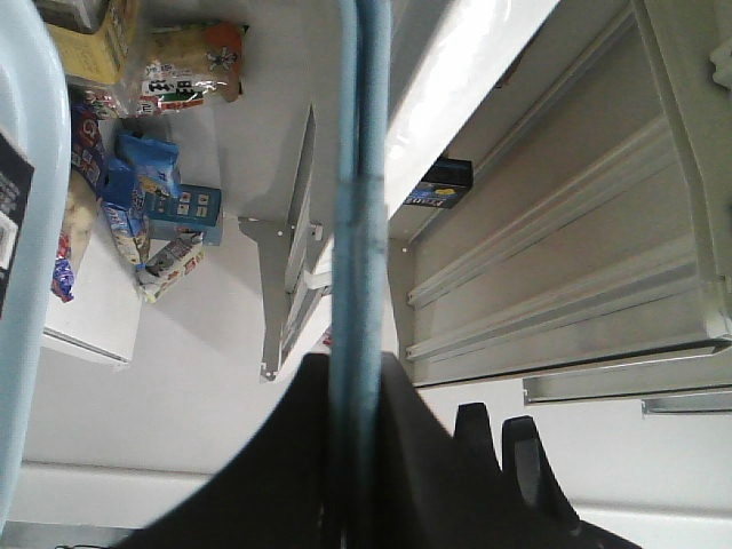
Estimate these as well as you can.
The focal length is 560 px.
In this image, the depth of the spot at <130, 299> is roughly 41.6 in.
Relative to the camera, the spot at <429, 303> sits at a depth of 45.9 in.
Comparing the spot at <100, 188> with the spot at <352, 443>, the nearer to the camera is the spot at <352, 443>.
